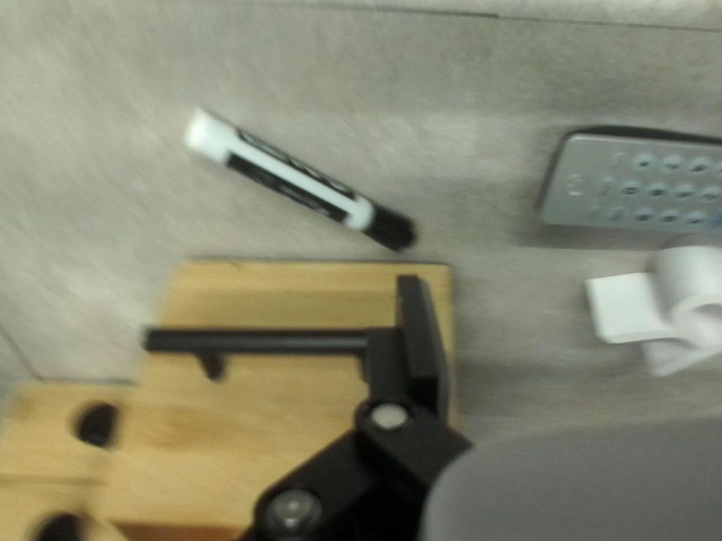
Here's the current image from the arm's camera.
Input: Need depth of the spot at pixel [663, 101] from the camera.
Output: 0.268m
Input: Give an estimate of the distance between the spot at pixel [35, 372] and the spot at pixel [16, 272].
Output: 0.119m
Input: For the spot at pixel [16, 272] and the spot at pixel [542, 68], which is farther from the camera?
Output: The spot at pixel [16, 272]
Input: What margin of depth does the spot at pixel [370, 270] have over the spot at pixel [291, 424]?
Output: 0.065m
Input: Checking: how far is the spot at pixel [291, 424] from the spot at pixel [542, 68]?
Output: 0.189m
